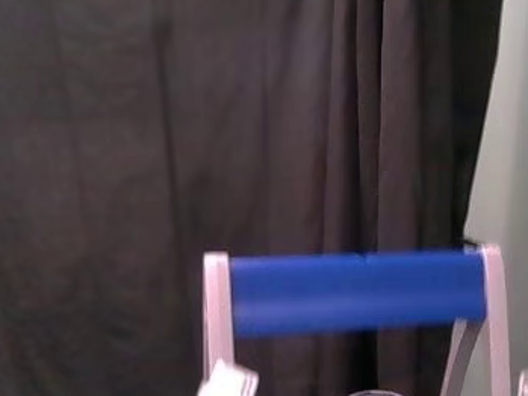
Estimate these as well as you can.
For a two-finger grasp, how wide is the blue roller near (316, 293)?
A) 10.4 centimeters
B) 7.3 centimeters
B) 7.3 centimeters
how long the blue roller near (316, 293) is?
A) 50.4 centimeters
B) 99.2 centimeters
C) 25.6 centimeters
C) 25.6 centimeters
